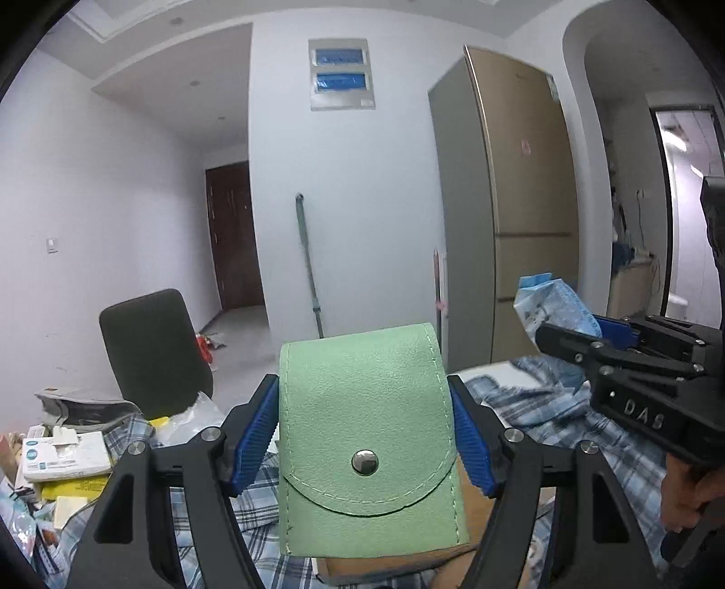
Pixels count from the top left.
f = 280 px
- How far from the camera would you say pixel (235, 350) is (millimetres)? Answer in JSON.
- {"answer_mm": 2534}
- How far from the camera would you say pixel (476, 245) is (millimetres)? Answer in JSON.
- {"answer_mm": 1081}
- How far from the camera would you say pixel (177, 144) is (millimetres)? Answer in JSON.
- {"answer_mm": 2332}
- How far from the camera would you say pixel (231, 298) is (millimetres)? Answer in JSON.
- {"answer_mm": 3773}
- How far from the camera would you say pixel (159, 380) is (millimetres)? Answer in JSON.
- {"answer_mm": 752}
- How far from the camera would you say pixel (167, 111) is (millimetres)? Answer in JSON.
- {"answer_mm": 1667}
